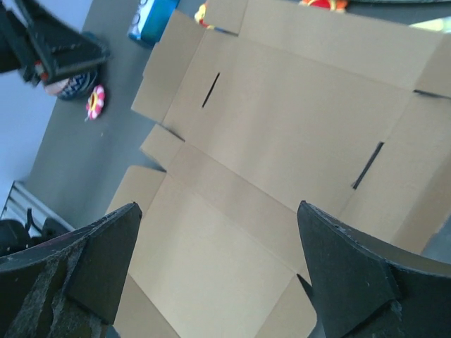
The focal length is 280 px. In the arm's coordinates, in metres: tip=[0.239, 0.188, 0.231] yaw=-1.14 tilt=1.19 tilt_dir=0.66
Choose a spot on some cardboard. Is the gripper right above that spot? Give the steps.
Cardboard: pixel (282, 115)
Spot straight below the gripper: (309, 228)
Offset right in the image ≈ -0.022 m
Offset up in the image ≈ 0.150 m
Image right, in the arm's axes = (cos(yaw), sin(yaw)) = (cos(-1.14), sin(-1.14)) = (0.418, -0.909)
Image up, in the arm's axes = (-sin(yaw), cos(yaw)) = (0.909, 0.418)
Move = offset right * image right + offset up * image up = -0.022 * (0.418, -0.909) + 0.150 * (0.909, 0.418) = (0.127, 0.083) m
Target = tip + move = (0.239, 0.188) + (0.127, 0.083) = (0.366, 0.271) m
Distance to move = sqrt(0.127^2 + 0.083^2) = 0.152 m
Lined up (within 0.02 m)? 0.152 >= 0.02, so no
